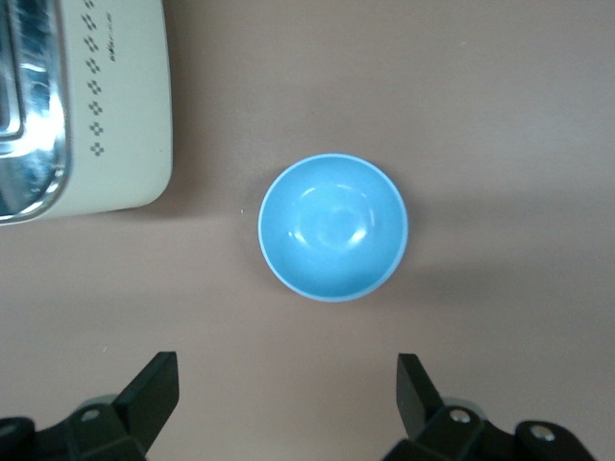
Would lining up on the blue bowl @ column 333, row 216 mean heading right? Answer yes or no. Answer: Yes.
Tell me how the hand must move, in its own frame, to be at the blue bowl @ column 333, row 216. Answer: Right: 1.3 in / up: 2.4 in / forward: 8.5 in.
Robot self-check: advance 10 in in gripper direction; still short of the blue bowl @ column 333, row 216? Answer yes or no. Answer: No.
